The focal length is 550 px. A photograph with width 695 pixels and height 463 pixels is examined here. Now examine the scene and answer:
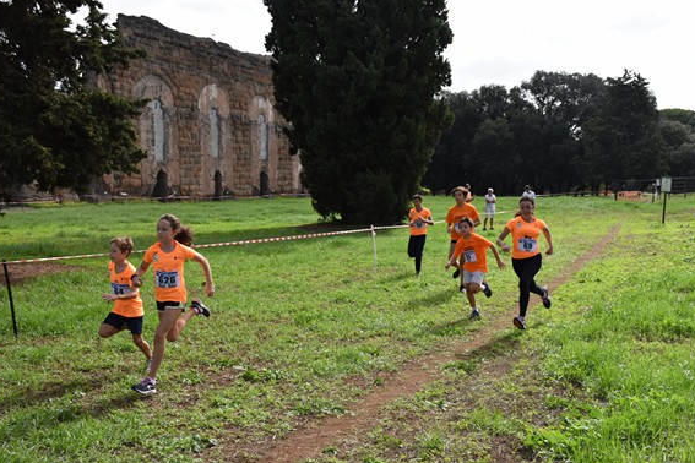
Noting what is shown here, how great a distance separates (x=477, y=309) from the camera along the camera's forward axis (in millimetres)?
8420

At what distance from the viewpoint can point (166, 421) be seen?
482 centimetres

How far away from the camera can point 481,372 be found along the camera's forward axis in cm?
592

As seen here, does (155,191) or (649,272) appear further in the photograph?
(155,191)

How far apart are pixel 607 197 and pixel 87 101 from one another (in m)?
48.5

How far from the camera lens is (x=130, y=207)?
1398 inches

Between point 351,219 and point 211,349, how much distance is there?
666 inches

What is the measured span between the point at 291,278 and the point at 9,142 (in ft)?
20.8

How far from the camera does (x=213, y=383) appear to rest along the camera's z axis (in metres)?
5.80

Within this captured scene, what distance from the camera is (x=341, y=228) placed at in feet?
74.8

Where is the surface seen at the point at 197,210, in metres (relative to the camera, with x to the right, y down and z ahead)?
(-9.43, -1.35, 34.83)

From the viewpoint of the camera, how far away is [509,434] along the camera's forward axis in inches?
175

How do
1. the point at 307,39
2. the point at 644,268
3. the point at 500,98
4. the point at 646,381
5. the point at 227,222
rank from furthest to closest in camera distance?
the point at 500,98 → the point at 227,222 → the point at 307,39 → the point at 644,268 → the point at 646,381

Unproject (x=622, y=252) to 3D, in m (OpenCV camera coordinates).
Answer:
(7.47, 0.58, 14.93)

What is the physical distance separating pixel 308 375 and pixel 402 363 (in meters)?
1.13

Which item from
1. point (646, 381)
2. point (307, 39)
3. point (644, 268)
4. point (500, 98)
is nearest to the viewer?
point (646, 381)

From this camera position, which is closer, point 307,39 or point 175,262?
point 175,262

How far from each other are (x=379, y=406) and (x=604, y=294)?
5.84m

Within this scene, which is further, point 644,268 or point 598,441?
point 644,268

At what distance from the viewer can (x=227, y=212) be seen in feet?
107

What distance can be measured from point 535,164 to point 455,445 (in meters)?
65.9

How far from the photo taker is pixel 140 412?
16.6 ft

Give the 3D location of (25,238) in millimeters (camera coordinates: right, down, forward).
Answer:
(-10749, 225, 18459)
